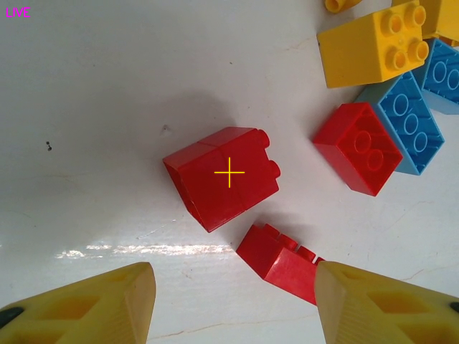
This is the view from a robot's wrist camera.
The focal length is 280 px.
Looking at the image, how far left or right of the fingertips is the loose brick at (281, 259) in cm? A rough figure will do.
right: 2
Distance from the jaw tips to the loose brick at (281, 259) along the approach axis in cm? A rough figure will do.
4
